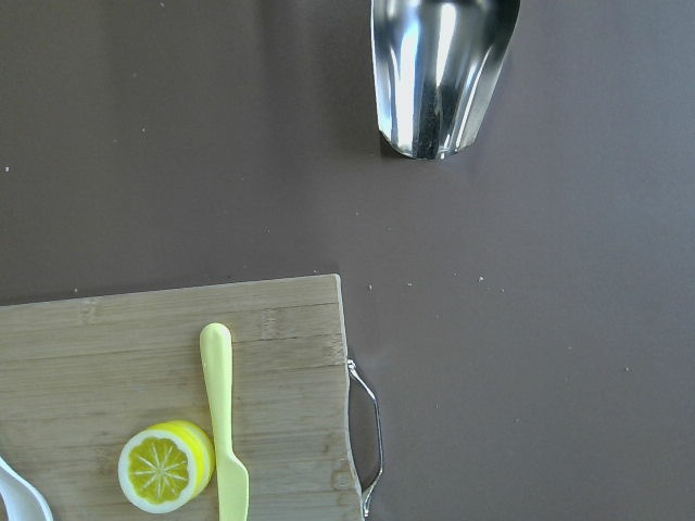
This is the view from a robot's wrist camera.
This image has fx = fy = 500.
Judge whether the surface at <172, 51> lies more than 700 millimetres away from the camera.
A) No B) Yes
A) No

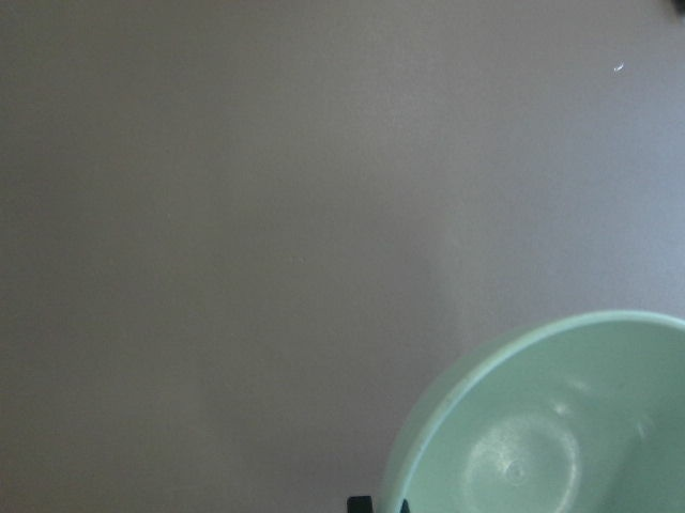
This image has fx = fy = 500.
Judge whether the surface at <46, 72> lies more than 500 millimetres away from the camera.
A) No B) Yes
A) No

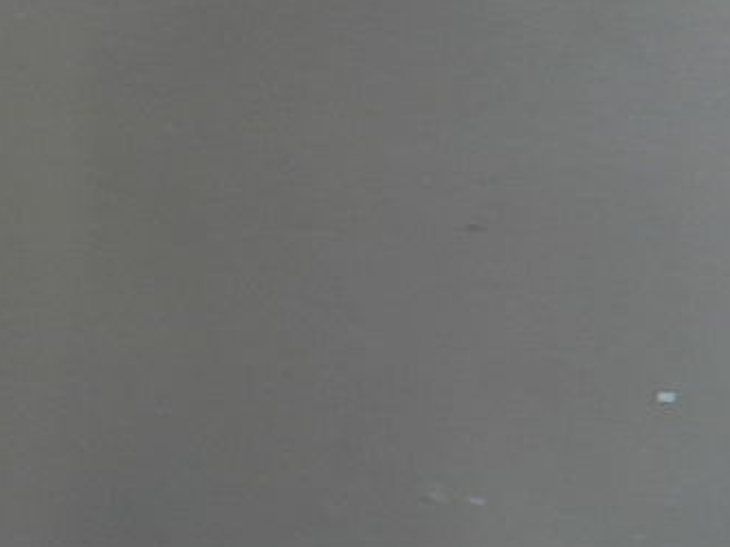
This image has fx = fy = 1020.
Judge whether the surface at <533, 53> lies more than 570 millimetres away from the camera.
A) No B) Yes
A) No

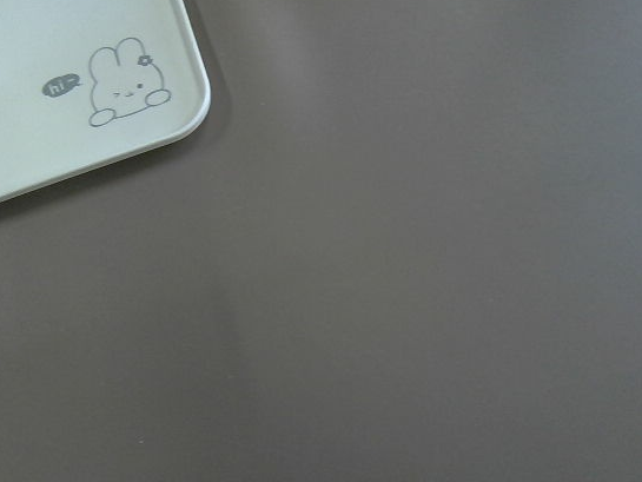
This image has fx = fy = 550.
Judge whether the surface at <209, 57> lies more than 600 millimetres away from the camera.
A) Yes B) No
B) No

